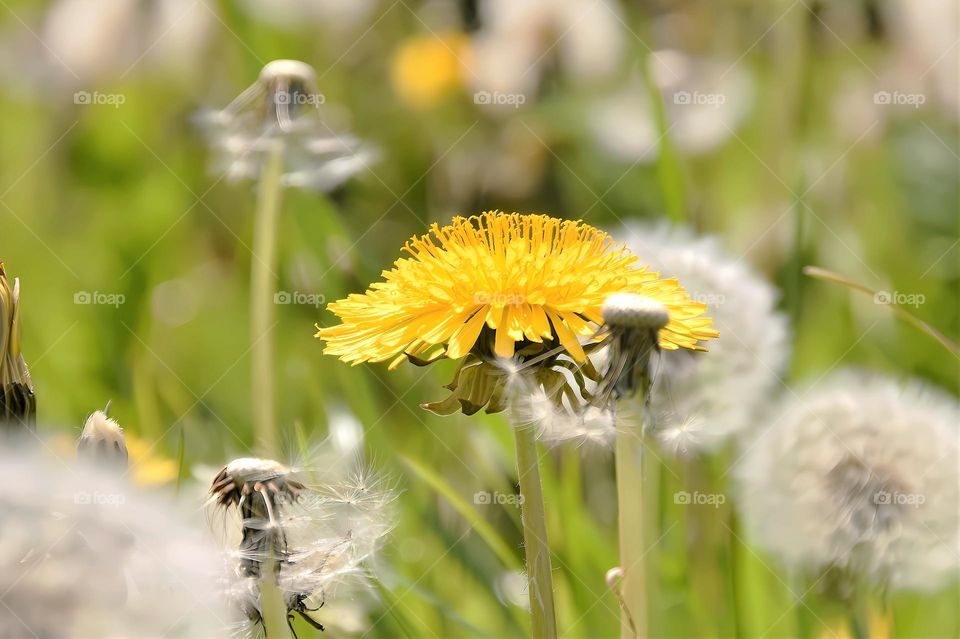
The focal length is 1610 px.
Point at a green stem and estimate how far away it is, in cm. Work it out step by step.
Location: (265, 301)
Opposite edges: (265, 454), (277, 145)
Apparent span = √((277 − 265)² + (454 − 145)²) = 309 px
Actual span ≈ 4.1 cm
Depth = focal length × actual span ÷ apparent span = 1610 × 4.1 ÷ 309 = 21.4 cm
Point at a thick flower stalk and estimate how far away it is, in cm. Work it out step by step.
Location: (277, 162)
Opposite edges: (259, 444), (286, 60)
Apparent span = √((286 − 259)² + (444 − 60)²) = 385 px
Actual span ≈ 5.4 cm
Depth = focal length × actual span ÷ apparent span = 1610 × 5.4 ÷ 385 = 22.6 cm
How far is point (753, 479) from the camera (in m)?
0.22
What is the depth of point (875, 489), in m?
0.21
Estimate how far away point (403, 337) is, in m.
0.17
